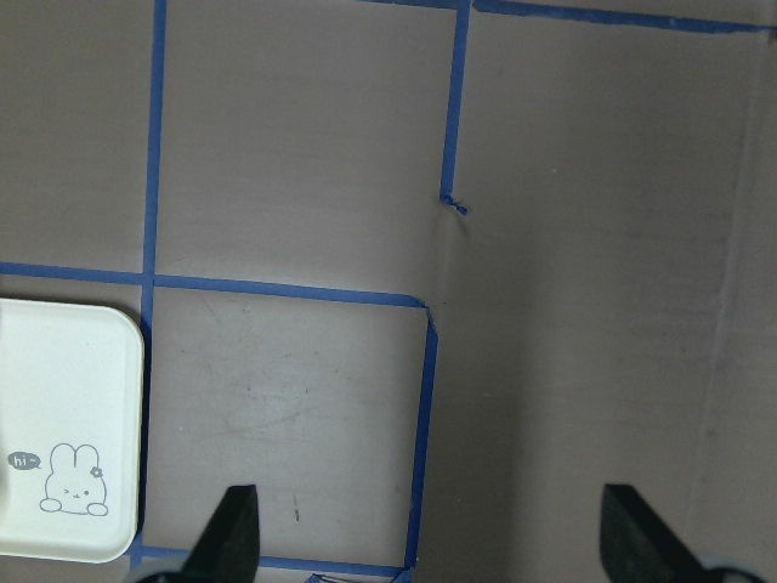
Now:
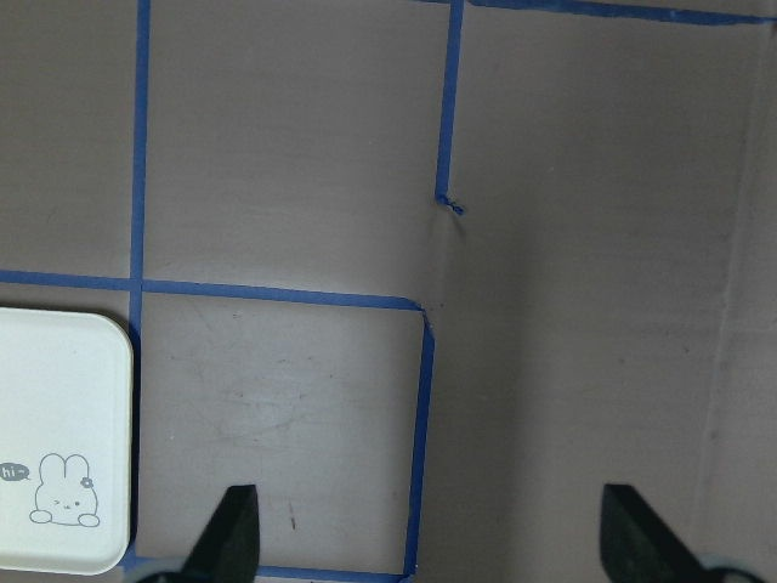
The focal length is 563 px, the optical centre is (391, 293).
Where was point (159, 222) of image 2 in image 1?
[172, 219]
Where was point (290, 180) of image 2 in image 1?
[299, 179]
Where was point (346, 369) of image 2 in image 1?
[351, 364]
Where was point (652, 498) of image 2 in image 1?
[650, 495]
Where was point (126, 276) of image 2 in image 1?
[139, 270]
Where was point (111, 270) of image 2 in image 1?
[123, 264]
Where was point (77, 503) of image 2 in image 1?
[86, 492]
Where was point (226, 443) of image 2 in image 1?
[233, 436]
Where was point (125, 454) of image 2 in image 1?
[134, 445]
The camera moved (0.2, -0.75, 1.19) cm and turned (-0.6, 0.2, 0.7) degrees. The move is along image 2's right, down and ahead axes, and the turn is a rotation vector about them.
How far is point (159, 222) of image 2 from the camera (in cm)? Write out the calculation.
In image 1: (172, 219)
Lens distortion: small
Without the rotation = (172, 219) rotated by (0.6, -0.2, -0.7) degrees = (168, 216)
Parallax in x = 168 - 159 = 9 px, too small to triangulate
Depth: about 45.2 cm
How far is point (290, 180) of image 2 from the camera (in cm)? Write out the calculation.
In image 1: (299, 179)
Lens distortion: small
Without the rotation = (299, 179) rotated by (0.6, -0.2, -0.7) degrees = (295, 174)
Parallax in y = 174 - 180 = -6 px, too small to triangulate
Depth: about 44.8 cm
